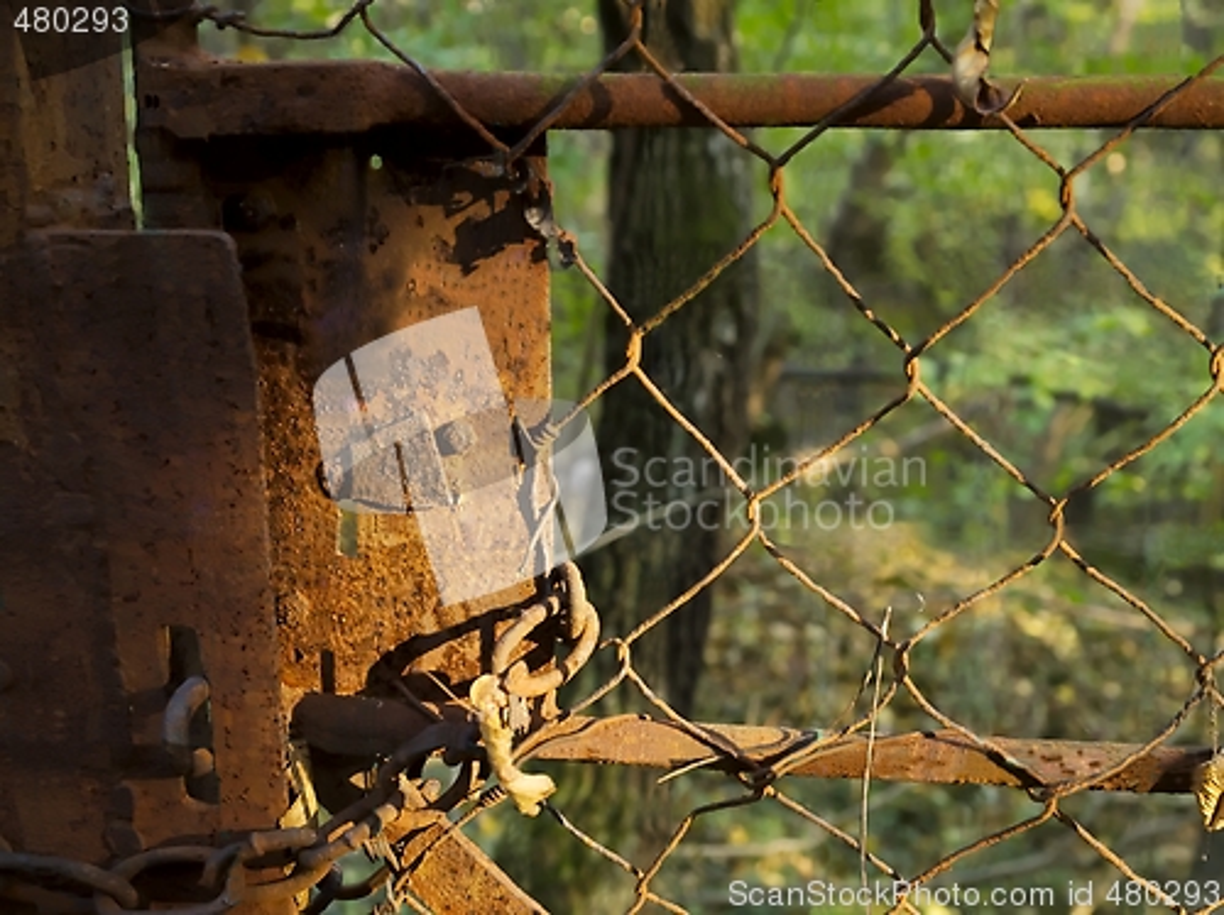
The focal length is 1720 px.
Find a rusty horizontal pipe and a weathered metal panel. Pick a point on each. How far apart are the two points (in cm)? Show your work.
Rusty horizontal pipe: pixel (884, 754), depth ≈ 72.4 cm
Weathered metal panel: pixel (341, 302), depth ≈ 66.8 cm
Offset in the image plane ≈ 28.8 cm
Depth offset = 72.4 − 66.8 = 5.6 cm
Total distance = √(offset in the image plane² + depth offset²) = √(28.8² + 5.6²) = 29.3 cm
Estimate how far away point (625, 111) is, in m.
0.650
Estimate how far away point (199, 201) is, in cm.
65.4
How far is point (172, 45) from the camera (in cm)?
64.2
